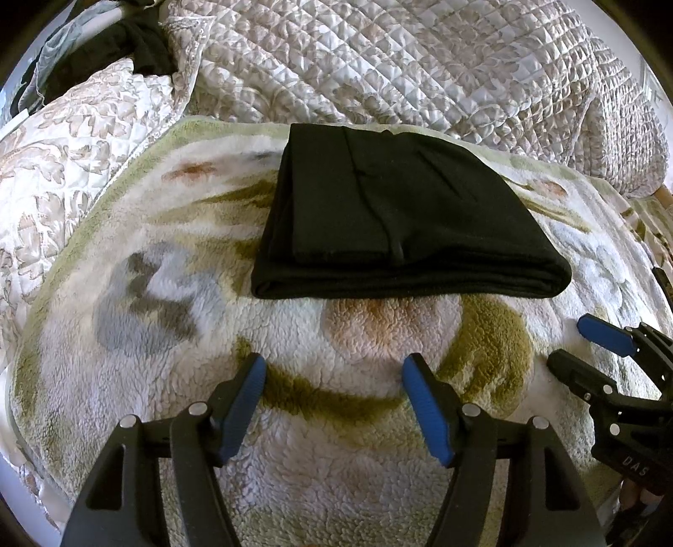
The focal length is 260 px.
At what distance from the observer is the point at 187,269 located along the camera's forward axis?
14.5 centimetres

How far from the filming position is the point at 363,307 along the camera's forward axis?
0.140 meters

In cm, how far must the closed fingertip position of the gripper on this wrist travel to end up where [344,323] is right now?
1.9

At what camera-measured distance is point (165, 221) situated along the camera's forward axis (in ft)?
0.556

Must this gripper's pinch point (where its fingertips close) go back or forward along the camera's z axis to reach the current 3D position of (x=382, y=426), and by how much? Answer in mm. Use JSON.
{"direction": "back", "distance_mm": 33}

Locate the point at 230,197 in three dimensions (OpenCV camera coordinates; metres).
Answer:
(-0.085, -0.077, 0.195)

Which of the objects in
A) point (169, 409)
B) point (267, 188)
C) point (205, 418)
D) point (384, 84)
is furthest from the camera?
point (384, 84)

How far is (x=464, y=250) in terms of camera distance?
0.403 ft

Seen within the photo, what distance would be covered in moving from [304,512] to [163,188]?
0.268 meters

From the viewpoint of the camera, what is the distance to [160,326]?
0.381 feet

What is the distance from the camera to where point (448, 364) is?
116mm

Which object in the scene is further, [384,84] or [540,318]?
[384,84]

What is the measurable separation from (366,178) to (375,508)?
190 millimetres

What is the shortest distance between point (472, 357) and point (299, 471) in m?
0.097

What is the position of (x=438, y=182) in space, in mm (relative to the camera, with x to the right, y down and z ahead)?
(76, -76, 164)

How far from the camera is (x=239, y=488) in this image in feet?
0.250

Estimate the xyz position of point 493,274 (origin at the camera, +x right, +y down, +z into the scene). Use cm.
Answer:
(9.4, -0.9, 13.0)

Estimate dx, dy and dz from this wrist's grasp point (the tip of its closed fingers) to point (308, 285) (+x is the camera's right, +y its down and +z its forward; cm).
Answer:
(-1.3, -3.7, 0.8)

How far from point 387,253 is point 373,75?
0.360 meters

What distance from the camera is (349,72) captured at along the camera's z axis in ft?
0.964

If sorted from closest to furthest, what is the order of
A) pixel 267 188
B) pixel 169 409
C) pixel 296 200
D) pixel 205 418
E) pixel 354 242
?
1. pixel 205 418
2. pixel 169 409
3. pixel 354 242
4. pixel 296 200
5. pixel 267 188

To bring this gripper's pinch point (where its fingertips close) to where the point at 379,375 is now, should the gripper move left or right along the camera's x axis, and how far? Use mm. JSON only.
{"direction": "right", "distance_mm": 22}

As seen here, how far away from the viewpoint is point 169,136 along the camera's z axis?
260 millimetres

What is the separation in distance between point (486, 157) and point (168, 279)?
41.7 cm

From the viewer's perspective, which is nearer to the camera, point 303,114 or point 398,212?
point 398,212

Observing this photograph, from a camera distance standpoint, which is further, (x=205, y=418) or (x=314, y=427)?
(x=314, y=427)

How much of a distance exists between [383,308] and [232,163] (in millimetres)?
219
